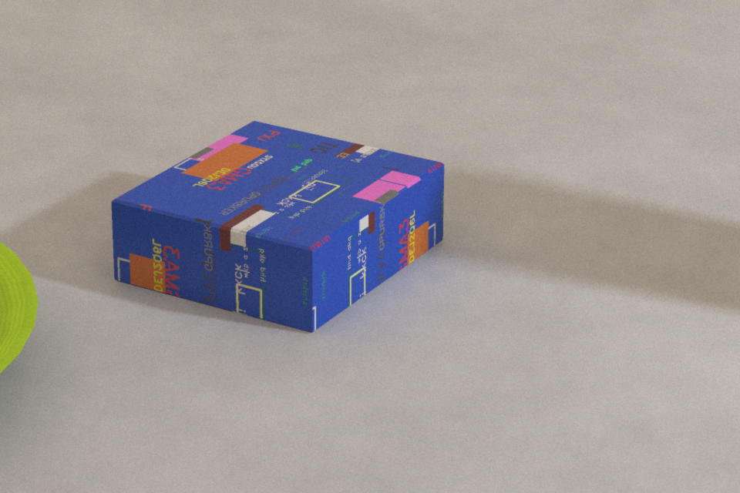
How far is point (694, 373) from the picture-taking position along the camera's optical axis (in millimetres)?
699

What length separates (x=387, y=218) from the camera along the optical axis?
74.6 cm

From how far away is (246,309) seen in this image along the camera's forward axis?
2.396 ft

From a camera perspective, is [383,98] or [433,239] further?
[383,98]

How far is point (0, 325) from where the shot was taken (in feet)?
2.250

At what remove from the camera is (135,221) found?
29.16 inches

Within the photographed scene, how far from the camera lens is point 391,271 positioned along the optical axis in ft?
2.478

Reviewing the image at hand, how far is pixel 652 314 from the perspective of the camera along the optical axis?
0.734 m

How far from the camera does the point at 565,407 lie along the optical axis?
680mm

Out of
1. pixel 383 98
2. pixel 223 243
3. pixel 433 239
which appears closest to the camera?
pixel 223 243

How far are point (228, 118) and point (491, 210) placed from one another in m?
0.121

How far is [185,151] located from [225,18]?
0.466 ft

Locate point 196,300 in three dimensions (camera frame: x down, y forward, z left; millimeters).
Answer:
(16, 739, 51)

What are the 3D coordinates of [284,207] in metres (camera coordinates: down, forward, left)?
(-0.012, 0.737, 0.025)

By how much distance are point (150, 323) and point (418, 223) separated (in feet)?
0.302

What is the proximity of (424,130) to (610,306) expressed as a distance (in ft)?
0.502

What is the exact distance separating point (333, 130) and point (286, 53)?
0.082 m

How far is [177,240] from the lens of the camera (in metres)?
0.735

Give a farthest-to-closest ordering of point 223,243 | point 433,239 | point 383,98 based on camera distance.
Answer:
point 383,98 → point 433,239 → point 223,243

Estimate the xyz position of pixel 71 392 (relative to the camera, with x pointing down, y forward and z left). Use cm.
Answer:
(4.0, 68.7, 8.2)

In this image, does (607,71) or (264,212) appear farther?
(607,71)
